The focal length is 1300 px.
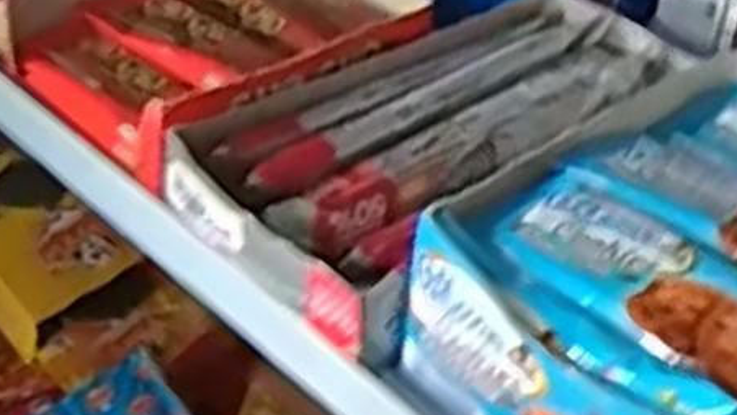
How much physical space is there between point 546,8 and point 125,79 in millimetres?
211

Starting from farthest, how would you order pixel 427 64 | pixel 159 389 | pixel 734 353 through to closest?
1. pixel 159 389
2. pixel 427 64
3. pixel 734 353

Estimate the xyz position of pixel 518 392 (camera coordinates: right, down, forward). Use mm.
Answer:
(47, 58, 410)

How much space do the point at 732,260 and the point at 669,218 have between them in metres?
0.028

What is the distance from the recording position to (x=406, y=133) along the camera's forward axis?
0.548 meters

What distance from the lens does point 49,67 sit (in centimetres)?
58.2

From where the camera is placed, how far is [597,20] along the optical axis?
24.75 inches

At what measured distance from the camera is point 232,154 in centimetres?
52.0

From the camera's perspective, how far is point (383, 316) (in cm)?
46.0

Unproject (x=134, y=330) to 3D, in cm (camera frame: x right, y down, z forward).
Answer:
(-16.4, 8.6, 91.3)

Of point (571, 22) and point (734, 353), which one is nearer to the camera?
point (734, 353)

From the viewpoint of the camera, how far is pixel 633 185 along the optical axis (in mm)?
462

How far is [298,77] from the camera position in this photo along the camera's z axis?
1.790 ft

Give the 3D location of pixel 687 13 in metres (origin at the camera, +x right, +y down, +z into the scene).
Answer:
(0.166, -0.101, 0.673)

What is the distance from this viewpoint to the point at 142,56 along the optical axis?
0.582 meters

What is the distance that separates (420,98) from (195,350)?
1.339 ft

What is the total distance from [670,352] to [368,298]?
0.365 ft

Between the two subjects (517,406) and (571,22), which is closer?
(517,406)

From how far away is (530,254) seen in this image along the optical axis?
16.97 inches

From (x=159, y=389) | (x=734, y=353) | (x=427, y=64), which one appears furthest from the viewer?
(x=159, y=389)

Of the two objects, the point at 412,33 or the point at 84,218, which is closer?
the point at 412,33

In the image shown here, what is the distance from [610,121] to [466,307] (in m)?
0.135

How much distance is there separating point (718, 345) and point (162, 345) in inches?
22.73
